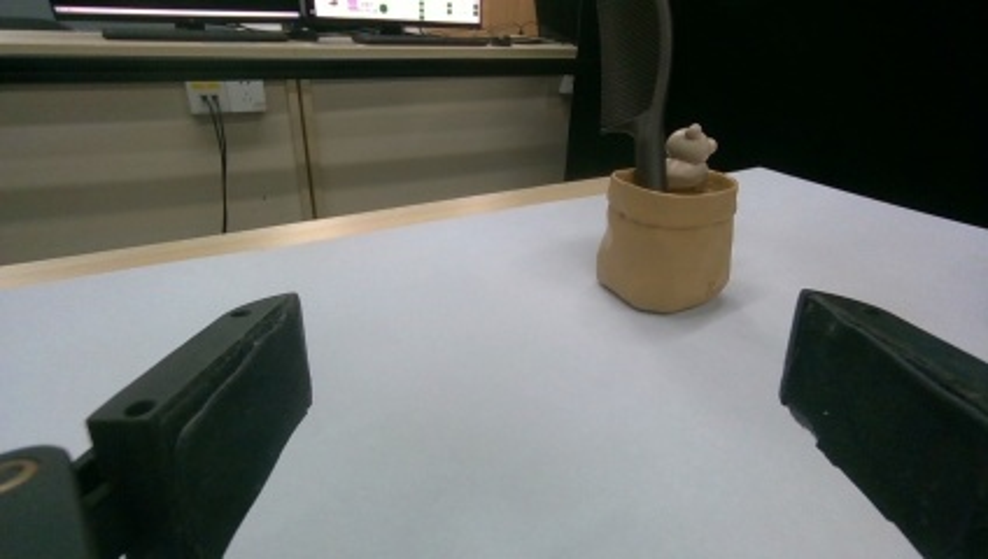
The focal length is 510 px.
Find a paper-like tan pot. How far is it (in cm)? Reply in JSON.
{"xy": [662, 255], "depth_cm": 29.4}
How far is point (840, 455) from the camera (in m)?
0.08
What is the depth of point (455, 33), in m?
1.77
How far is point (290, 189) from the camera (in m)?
1.41
